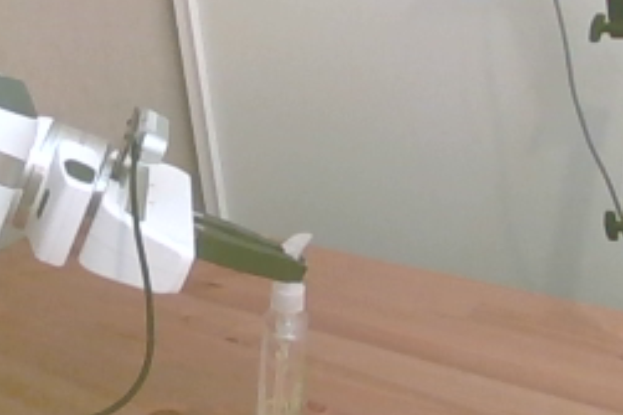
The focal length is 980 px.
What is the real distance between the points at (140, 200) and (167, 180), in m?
0.070
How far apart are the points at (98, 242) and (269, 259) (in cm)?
15.7
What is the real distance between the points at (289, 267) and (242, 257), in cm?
4.0
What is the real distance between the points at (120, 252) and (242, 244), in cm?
12.2
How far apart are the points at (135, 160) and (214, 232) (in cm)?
11.4
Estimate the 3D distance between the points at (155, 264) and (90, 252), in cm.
4.6
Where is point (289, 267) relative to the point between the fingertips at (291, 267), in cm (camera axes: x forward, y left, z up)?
-1.0, 0.2, 0.2
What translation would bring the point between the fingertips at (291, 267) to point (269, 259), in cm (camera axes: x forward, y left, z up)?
-1.5, 1.8, 0.9
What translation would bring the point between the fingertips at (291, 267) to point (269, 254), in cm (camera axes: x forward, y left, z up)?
-1.7, 1.8, 1.3
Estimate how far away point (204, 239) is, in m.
0.747
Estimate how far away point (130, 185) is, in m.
0.766
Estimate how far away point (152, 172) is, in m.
0.812
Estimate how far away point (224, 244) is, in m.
0.753
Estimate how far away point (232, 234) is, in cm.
76.3
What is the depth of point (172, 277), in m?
0.671
